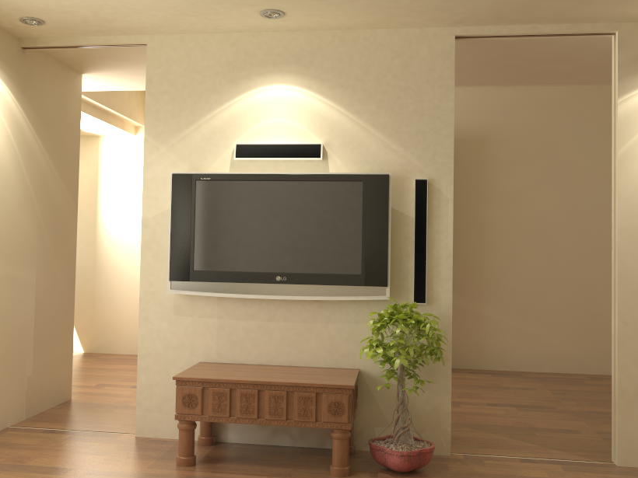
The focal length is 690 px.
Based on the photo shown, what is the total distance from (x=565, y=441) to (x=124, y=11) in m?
3.87

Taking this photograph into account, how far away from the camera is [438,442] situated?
13.7 feet

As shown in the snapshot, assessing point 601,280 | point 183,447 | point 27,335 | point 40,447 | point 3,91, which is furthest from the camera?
point 601,280

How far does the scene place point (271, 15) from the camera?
405 centimetres

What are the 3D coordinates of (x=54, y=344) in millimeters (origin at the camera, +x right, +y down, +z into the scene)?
(-1988, 794, 5138)

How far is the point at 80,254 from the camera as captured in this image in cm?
787

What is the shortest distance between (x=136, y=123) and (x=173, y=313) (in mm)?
3846

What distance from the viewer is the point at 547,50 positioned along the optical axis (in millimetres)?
4706

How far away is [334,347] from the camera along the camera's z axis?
4.27 m

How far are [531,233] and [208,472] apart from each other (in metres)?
4.73

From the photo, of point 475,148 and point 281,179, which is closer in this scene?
point 281,179

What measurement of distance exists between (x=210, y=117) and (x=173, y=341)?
4.76ft

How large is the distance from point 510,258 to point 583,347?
1161mm

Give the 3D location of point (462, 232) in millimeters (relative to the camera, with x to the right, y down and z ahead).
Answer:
(1525, -68, 7391)

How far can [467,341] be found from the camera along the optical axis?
7.36 metres

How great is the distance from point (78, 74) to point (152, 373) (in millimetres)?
2552

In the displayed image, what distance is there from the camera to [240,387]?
3798 millimetres

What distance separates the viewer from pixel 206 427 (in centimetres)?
426

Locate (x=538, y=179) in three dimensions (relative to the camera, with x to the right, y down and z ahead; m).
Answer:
(2.31, -0.62, 7.31)

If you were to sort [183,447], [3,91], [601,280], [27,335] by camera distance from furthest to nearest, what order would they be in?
1. [601,280]
2. [27,335]
3. [3,91]
4. [183,447]

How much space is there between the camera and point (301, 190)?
420cm

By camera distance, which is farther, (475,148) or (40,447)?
(475,148)

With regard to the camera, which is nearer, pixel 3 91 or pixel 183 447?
pixel 183 447
